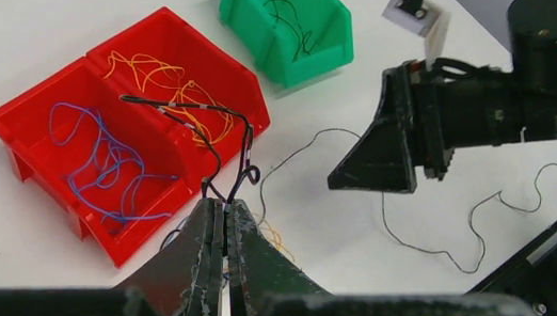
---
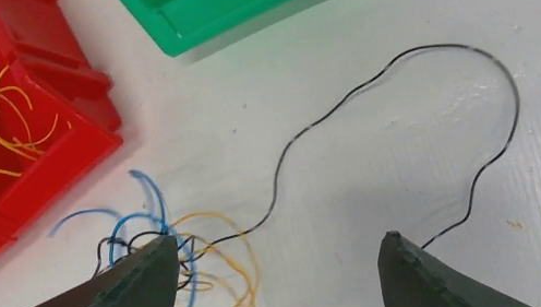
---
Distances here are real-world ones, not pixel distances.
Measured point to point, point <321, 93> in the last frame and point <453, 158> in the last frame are 84 mm apart.
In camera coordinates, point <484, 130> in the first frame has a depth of 372 mm.
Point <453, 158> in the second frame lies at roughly 246 mm from the camera.
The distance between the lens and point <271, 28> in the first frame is 563 mm.
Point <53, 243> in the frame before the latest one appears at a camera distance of 435 mm.
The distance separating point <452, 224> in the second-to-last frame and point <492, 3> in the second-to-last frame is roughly 454 mm.
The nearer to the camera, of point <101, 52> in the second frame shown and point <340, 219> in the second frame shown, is point <340, 219> in the second frame shown.
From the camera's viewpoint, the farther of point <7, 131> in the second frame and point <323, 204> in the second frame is point <7, 131> in the second frame.
